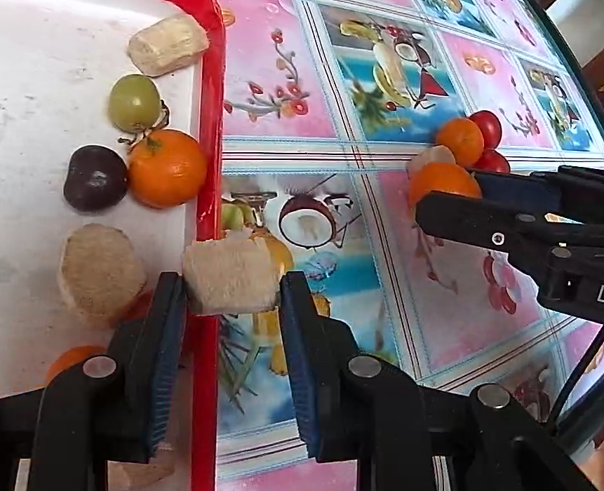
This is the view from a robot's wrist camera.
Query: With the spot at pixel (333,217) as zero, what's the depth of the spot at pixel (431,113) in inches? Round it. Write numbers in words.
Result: Three inches
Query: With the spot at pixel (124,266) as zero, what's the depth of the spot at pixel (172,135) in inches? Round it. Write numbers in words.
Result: One inch
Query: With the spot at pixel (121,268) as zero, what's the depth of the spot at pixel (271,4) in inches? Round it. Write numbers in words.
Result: Five inches
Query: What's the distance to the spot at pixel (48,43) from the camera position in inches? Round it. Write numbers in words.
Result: Seven inches
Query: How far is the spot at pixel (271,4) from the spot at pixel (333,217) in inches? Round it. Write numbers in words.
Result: Seven inches
